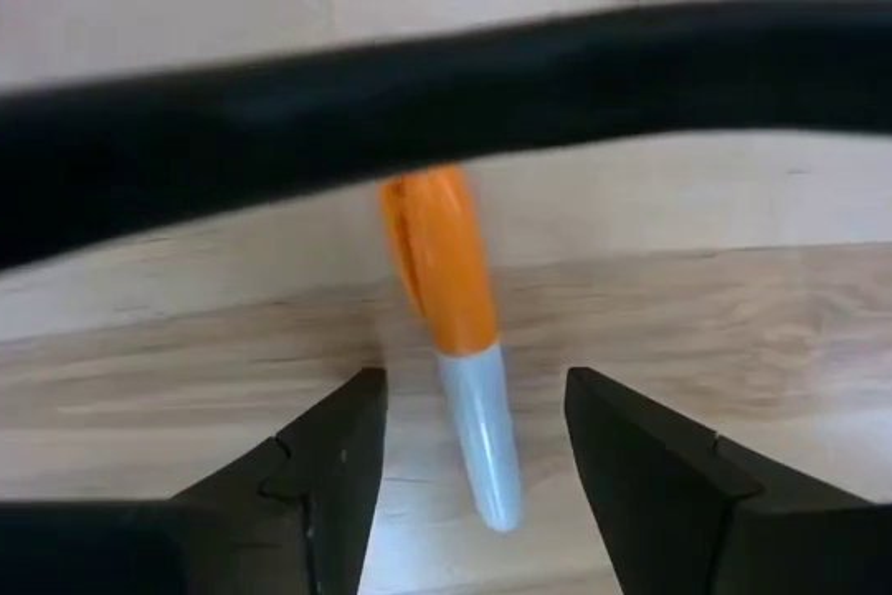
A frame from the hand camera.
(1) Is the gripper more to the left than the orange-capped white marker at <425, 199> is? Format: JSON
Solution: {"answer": false}
